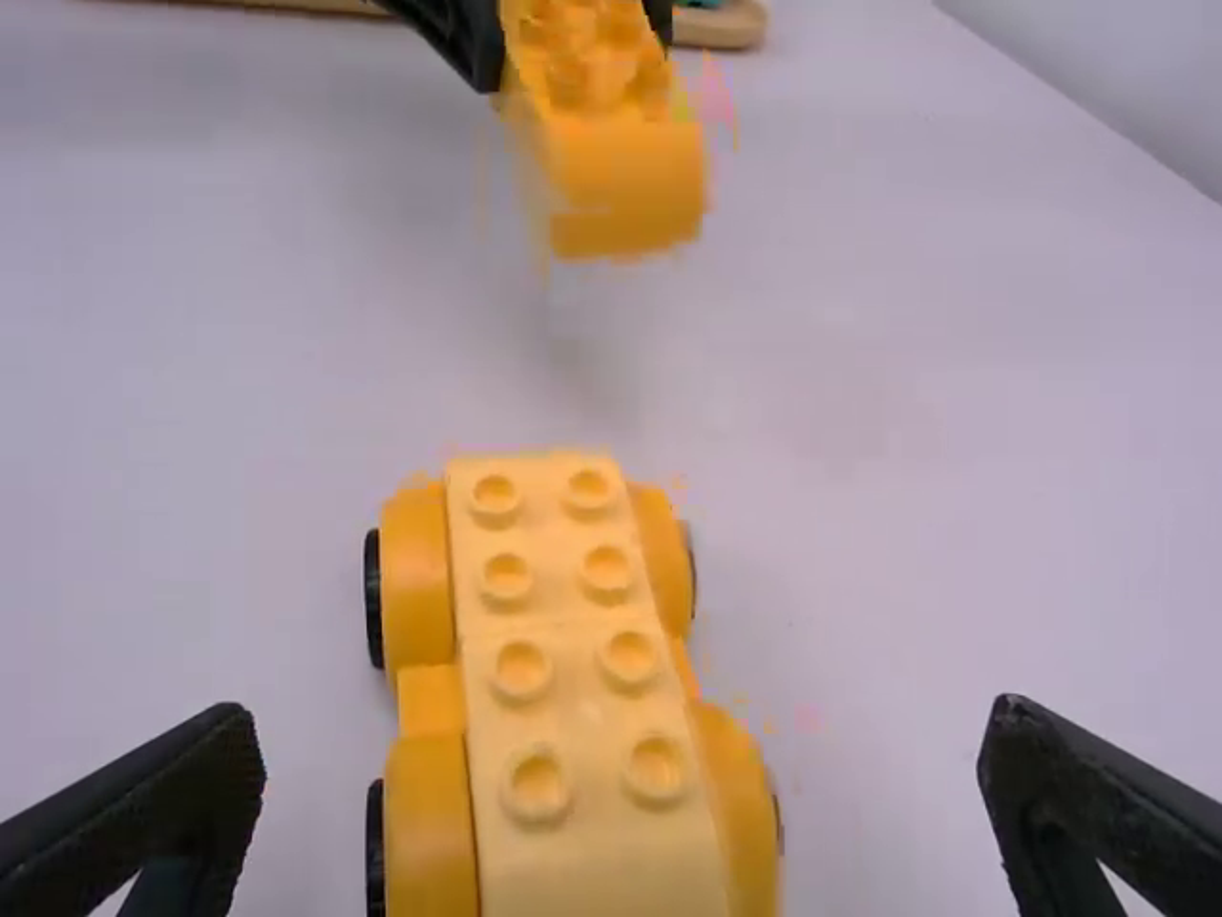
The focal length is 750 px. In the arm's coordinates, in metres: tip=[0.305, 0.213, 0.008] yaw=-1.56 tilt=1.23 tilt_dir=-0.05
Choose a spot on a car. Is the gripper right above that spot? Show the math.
Car: pixel (554, 671)
Spot straight below the gripper: (609, 767)
Error right in the picture ~ -0.008 m
Error up in the picture ~ 0.013 m
Picture right, in the arm's axes = (cos(yaw), sin(yaw)) = (cos(-1.56), sin(-1.56)) = (0.011, -1.000)
Picture up, in the arm's axes = (-sin(yaw), cos(yaw)) = (1.000, 0.011)
Move = error right * picture right + error up * picture up = -0.008 * (0.011, -1.000) + 0.013 * (1.000, 0.011) = (0.013, 0.008) m
Goal = tip + move = (0.305, 0.213) + (0.013, 0.008) = (0.318, 0.221) m
Length of the move = sqrt(0.013**2 + 0.008**2) = 0.015 m
Lined up (within 0.02 m)? 0.015 < 0.02, so yes
